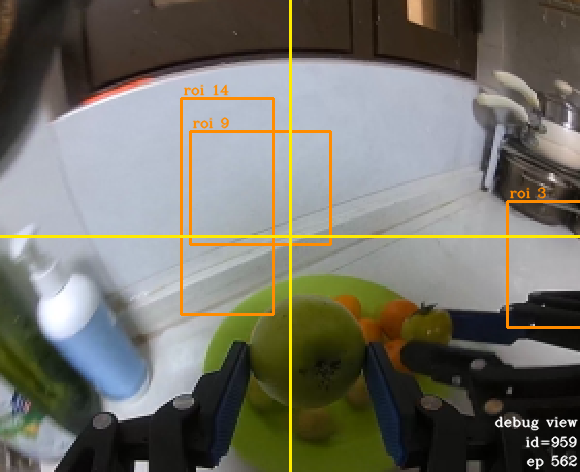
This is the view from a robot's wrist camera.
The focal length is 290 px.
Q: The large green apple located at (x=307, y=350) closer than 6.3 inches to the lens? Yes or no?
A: yes
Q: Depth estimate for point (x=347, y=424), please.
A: I'd say 7.6 inches.
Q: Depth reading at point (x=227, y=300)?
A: The depth is 13.0 inches.
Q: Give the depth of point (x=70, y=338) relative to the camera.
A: Roughly 6.1 inches.
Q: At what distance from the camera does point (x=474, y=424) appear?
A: Looks like 2.3 inches.
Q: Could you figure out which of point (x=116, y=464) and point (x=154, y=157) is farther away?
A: Point (x=154, y=157) sits farther back.
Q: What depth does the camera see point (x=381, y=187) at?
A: About 16.2 inches from the camera.
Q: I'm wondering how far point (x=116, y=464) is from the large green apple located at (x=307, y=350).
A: ~2.9 inches
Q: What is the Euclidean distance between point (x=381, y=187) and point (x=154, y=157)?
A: I'd say 12.2 inches.
